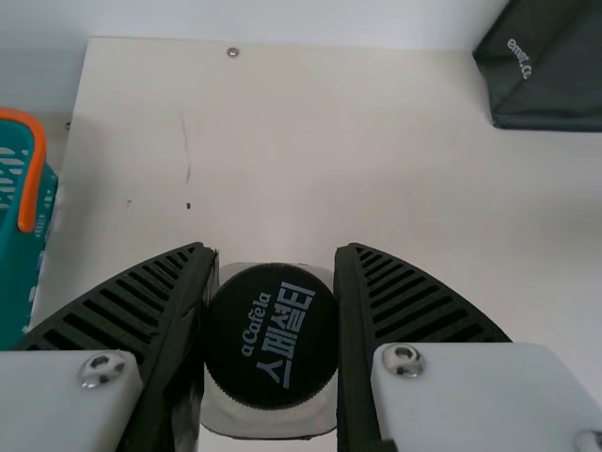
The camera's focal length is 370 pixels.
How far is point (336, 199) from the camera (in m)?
0.389
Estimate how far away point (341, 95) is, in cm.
44.3
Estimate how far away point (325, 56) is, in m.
0.464
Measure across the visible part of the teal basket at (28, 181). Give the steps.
Actual size ≈ 18.5 cm
Edges: (28, 115), (28, 324)
Size in pixels = 324 - 115 = 209 px
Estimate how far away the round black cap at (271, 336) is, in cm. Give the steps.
Actual size ≈ 3.8 cm
Edges: (271, 264), (271, 408)
Size in pixels = 408 - 264 = 144 px
Distance from the camera = focal length * actual size / size in pixels = 370 * 3.8 / 144 = 9.8 cm
